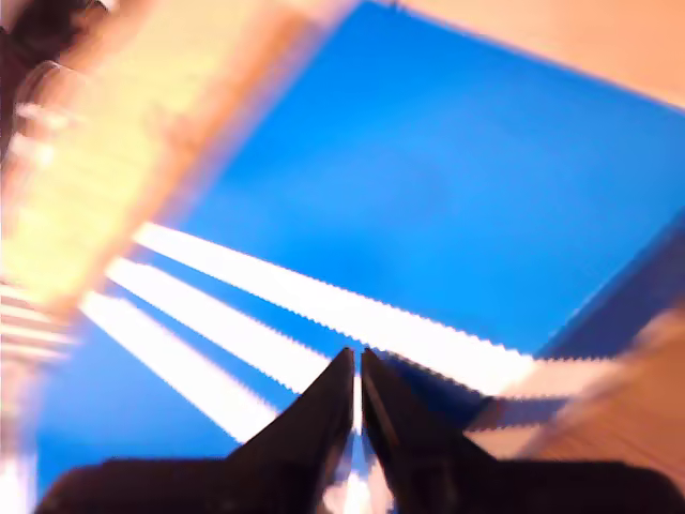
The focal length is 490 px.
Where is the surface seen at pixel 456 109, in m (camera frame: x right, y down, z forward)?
(0.042, -0.058, 0.192)

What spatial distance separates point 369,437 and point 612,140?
0.122 metres

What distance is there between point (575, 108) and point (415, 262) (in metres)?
0.076

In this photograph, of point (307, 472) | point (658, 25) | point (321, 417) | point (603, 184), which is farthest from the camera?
point (658, 25)

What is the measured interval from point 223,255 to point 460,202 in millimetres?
117

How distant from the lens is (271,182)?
0.766 feet

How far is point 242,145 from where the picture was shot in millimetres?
254

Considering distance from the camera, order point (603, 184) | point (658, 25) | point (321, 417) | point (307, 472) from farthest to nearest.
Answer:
point (658, 25), point (603, 184), point (321, 417), point (307, 472)

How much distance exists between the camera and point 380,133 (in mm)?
209

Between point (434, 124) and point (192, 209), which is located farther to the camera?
point (192, 209)

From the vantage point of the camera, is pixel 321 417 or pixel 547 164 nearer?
pixel 321 417

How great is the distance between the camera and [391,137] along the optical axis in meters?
0.204

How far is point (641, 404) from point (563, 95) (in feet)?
0.467

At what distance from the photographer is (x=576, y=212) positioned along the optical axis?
154 millimetres

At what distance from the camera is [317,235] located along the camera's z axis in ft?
0.678

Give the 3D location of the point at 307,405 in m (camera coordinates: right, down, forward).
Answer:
(-0.008, 0.030, 0.097)

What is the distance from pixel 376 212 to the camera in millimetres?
195

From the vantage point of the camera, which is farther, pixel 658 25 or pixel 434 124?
pixel 658 25

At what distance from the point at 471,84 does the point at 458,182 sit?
0.144ft

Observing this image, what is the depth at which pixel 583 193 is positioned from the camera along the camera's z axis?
0.510 feet

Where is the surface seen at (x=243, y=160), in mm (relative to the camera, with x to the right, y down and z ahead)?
(-54, -50, 250)

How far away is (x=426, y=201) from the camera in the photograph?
7.25 inches

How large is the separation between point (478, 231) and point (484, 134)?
1.57 inches
